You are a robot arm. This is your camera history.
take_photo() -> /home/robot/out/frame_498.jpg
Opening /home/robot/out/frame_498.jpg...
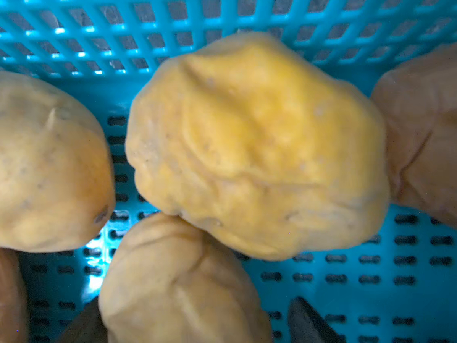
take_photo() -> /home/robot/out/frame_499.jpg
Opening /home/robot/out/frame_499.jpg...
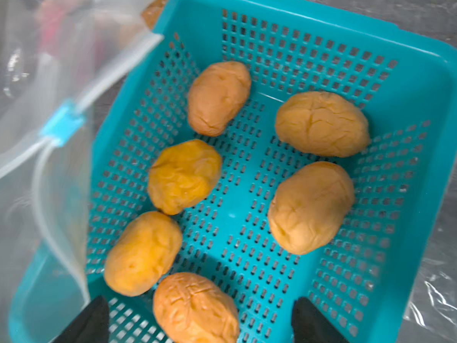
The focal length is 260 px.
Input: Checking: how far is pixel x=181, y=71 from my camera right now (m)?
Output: 0.277 meters
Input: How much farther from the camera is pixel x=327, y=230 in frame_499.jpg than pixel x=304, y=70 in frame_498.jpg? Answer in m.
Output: 0.181 meters
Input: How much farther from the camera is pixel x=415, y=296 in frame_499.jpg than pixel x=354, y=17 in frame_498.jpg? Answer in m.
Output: 0.190 meters
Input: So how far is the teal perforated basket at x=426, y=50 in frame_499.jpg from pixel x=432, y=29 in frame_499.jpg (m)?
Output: 0.168 meters
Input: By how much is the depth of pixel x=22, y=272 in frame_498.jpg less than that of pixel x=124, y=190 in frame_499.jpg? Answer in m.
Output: 0.140 meters
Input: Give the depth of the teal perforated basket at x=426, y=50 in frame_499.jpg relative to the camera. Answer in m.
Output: 0.209 meters
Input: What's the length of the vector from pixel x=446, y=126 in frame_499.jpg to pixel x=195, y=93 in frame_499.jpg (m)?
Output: 0.219 meters
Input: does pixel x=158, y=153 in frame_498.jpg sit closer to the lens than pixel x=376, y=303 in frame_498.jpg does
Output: yes
